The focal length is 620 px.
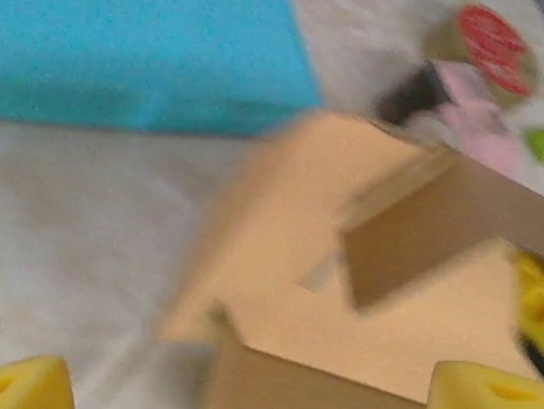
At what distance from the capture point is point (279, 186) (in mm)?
209

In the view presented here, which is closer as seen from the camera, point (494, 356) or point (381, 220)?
point (381, 220)

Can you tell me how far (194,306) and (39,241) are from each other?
81mm

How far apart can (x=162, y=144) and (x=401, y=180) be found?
0.548 ft

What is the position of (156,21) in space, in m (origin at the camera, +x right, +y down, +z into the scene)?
(-0.065, -0.104, 0.339)

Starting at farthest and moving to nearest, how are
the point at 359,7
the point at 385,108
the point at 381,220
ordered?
the point at 359,7, the point at 385,108, the point at 381,220

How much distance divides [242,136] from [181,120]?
0.047 meters

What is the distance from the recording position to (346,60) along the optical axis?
0.464 metres

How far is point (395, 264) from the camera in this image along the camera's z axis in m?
0.208

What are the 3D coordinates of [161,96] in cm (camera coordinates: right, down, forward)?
(-5.9, -5.8, 32.1)

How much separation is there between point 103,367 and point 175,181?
0.108 metres

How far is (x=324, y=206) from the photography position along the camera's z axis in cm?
22.4

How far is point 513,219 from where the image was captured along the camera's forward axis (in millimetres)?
204

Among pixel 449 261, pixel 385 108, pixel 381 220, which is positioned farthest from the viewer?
pixel 385 108

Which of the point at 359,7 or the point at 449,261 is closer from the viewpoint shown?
the point at 449,261

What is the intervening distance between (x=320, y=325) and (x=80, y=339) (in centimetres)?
11.3

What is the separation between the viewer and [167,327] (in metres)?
0.282

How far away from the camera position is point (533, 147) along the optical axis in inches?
21.23

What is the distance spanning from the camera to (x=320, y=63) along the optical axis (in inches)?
17.54

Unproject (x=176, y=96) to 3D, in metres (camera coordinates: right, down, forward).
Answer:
(-0.051, -0.058, 0.325)

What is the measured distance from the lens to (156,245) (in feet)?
1.029

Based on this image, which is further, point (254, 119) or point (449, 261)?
point (254, 119)

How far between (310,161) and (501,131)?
26.2 cm
